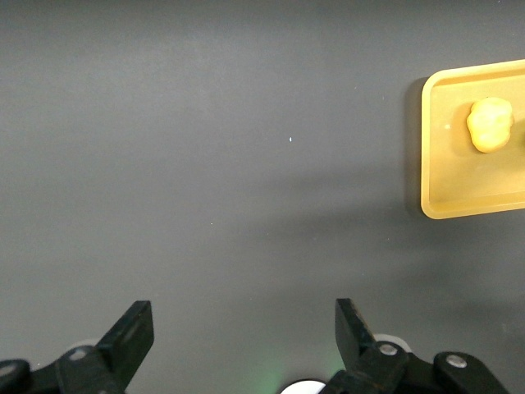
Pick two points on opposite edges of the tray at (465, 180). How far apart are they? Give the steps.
Physical span ≈ 26.5 cm
Edges: (472, 66), (472, 214)
Span in the image = 214 - 66 = 148 px
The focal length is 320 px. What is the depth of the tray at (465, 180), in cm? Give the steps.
Depth = focal length * physical span / span in the image = 320 * 26.5 / 148 = 57.3 cm
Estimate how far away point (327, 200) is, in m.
0.608
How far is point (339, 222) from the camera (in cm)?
62.0
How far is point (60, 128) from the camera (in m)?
0.560
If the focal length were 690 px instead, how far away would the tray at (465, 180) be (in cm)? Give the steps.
Depth = focal length * physical span / span in the image = 690 * 26.5 / 148 = 123.5 cm
